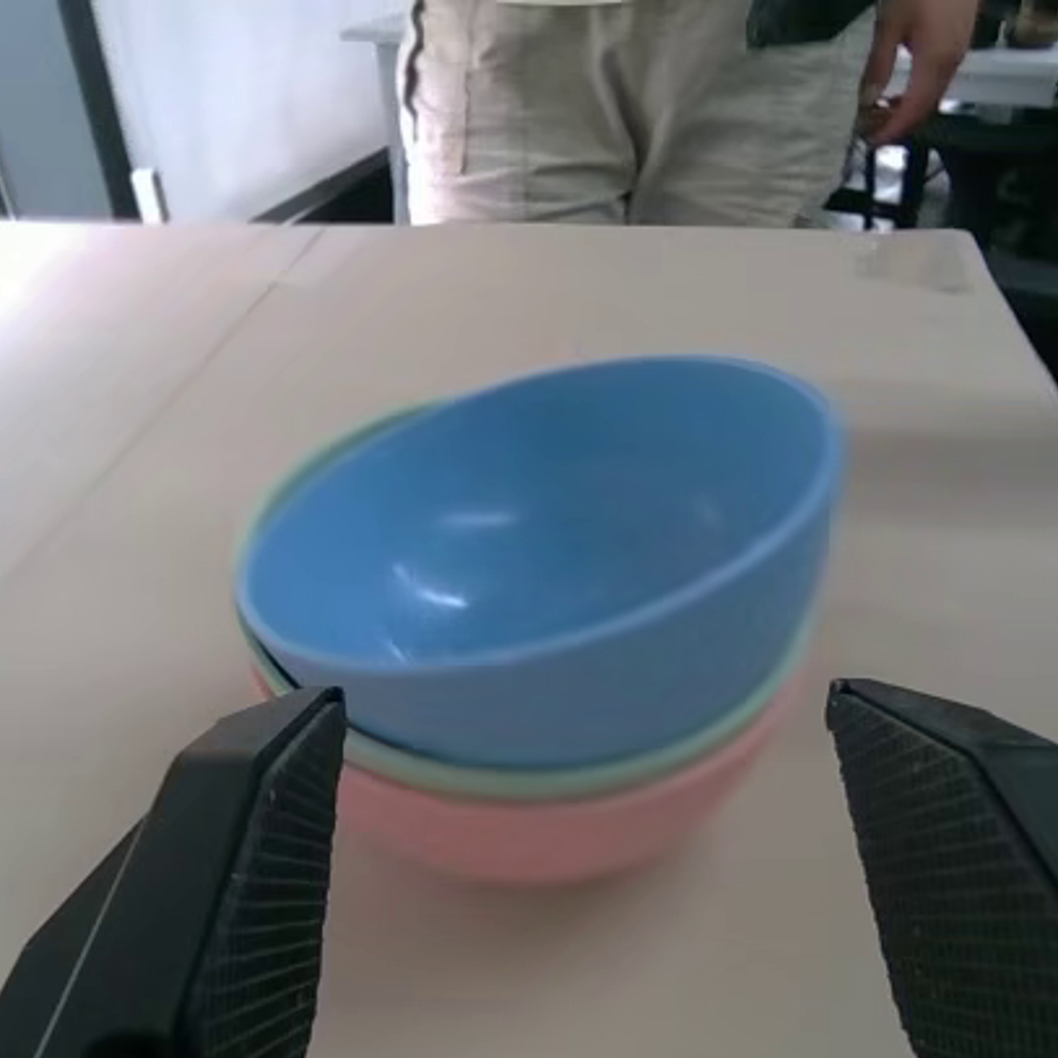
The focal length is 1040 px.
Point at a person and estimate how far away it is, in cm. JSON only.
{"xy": [643, 105], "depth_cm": 83.2}
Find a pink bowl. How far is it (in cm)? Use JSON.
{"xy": [534, 833], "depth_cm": 19.4}
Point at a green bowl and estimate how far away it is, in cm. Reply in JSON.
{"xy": [562, 783], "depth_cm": 18.6}
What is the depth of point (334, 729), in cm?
9.9
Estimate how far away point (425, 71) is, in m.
0.836
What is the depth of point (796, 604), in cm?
19.9
